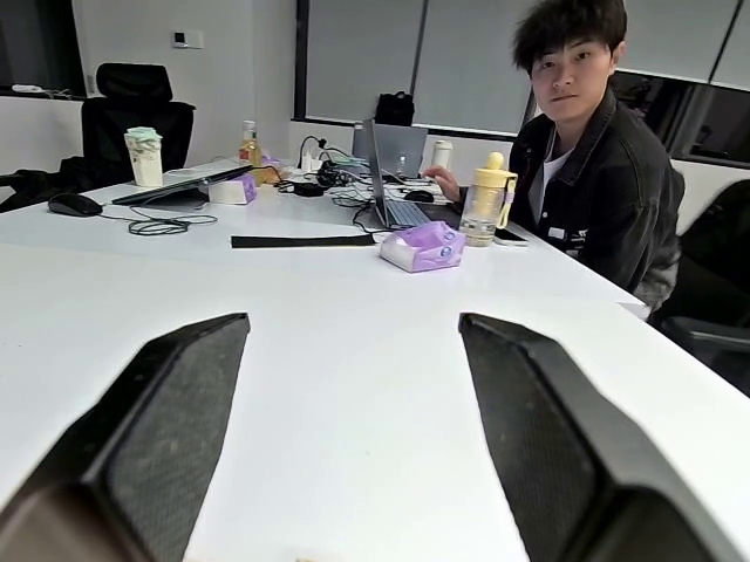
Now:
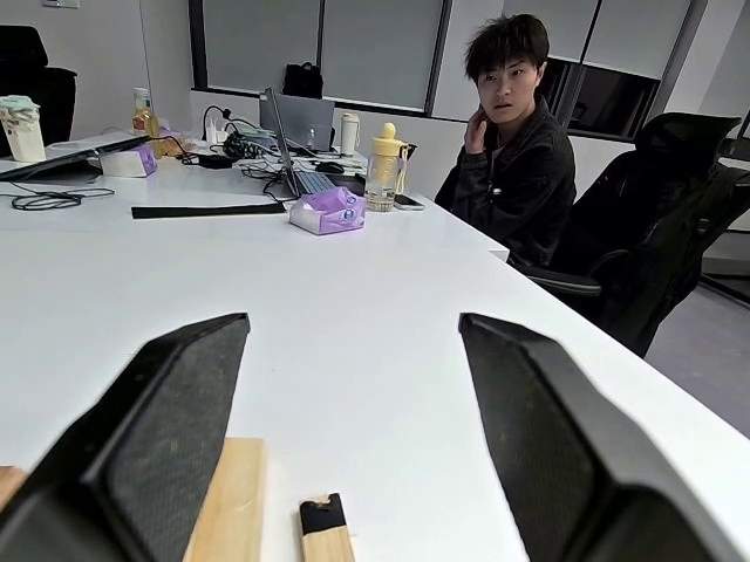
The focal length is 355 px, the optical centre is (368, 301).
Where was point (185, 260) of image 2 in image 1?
[276, 296]
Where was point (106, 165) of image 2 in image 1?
[212, 193]
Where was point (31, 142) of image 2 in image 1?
[151, 169]
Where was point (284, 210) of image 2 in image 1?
[373, 242]
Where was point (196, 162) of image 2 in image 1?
[291, 190]
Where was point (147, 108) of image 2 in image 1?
[252, 139]
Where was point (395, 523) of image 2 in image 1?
out of view
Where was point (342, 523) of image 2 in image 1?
out of view
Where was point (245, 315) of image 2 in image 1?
on the gripper
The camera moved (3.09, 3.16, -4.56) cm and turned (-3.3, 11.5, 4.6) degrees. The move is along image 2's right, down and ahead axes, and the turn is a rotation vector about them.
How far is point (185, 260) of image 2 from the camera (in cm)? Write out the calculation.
Match in image 1: (276, 296)
Lens distortion: small
Without the rotation = (276, 296) rotated by (3.3, -11.5, -4.6) degrees = (193, 285)
Disparity in y = 285 - 260 = 25 px
Pixels from centre = 285 - 301 = -16 px
Depth = (focal length * move down - pixels from centre * move ahead) / disparity = (355 * 3.16 - (-16) * (-4.56)) / 25 = (1121.8 - 72.96) / 25 = 1048.84 / 25 = 42.0 cm
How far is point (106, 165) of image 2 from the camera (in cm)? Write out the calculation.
Match in image 1: (212, 193)
Lens distortion: small
Without the rotation = (212, 193) rotated by (3.3, -11.5, -4.6) degrees = (102, 173)
Disparity in y = 173 - 165 = 8 px, too small to triangulate
Depth ~ 72.5 cm
